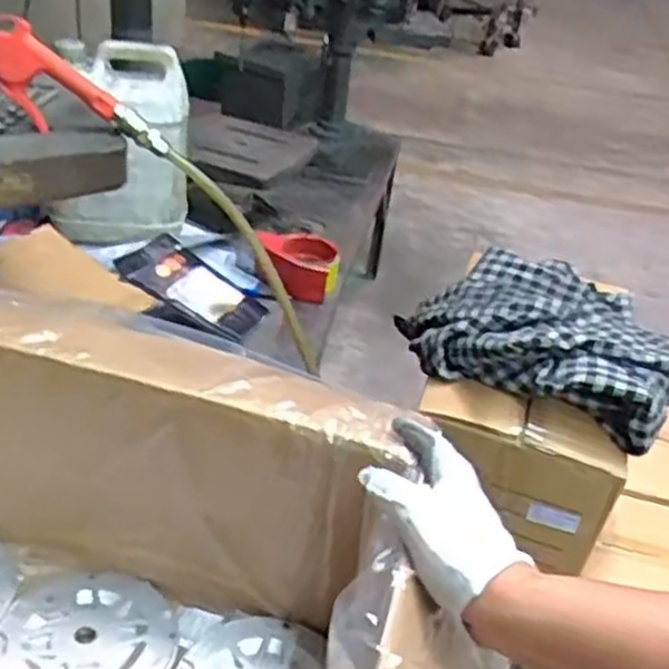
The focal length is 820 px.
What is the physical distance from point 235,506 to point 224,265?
57.3 centimetres

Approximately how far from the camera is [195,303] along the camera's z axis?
98.1cm

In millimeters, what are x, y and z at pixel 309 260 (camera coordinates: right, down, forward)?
(-34, -101, 1118)

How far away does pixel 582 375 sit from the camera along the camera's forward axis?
918 millimetres

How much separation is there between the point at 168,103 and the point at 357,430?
651 millimetres

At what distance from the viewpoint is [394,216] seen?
2.78m

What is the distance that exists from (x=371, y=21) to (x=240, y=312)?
1161 mm

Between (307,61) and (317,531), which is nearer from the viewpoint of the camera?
(317,531)

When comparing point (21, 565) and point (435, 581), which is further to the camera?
point (21, 565)

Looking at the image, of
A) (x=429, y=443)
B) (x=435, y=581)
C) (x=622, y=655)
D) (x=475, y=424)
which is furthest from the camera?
(x=475, y=424)

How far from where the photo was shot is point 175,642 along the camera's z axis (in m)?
0.65

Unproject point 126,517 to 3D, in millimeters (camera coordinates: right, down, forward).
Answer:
(-168, 149, 670)

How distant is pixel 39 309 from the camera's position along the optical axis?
2.185ft

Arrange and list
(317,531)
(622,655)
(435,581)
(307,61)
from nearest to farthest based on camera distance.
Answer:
(622,655) → (435,581) → (317,531) → (307,61)

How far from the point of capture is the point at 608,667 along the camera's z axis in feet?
1.44

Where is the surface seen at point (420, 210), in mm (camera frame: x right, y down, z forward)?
(299, -430, 2823)

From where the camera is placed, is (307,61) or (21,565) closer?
(21,565)

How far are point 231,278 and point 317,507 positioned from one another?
1.853ft

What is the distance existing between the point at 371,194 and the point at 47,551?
1.54 meters

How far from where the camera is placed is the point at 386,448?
1.866 feet

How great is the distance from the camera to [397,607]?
46.3 cm

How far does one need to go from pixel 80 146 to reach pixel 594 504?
0.69 metres

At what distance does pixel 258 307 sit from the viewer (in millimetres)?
1049
